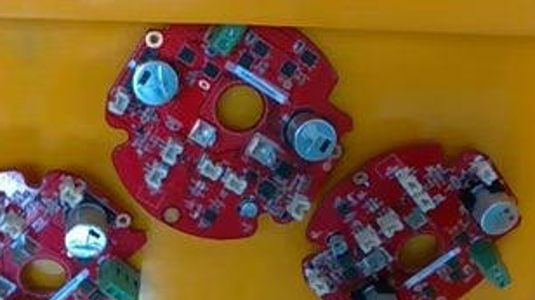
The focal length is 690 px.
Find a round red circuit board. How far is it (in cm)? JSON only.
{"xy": [365, 233], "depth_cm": 27.8}
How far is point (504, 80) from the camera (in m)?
0.28
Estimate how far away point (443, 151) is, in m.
0.28
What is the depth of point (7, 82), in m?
0.26
